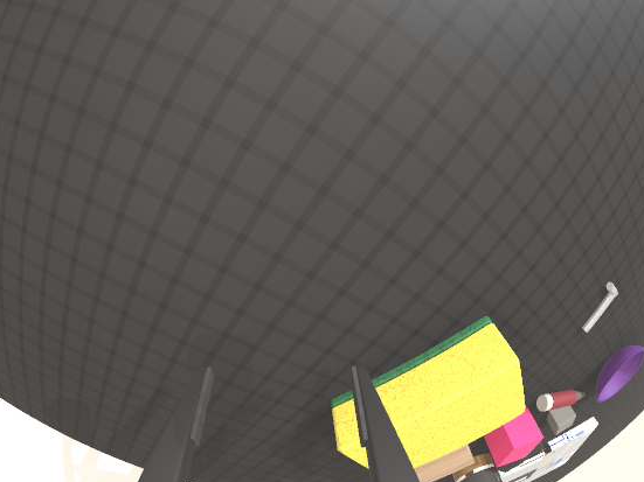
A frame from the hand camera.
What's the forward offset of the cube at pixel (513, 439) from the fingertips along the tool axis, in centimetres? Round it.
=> Roughly 1 cm
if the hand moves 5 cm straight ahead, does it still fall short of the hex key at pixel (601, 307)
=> No
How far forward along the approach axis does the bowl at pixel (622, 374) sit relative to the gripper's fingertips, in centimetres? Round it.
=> Roughly 3 cm
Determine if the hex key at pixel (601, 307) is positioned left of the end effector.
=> No
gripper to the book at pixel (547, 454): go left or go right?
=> Right
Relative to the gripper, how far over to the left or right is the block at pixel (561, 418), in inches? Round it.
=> Right by 11 in
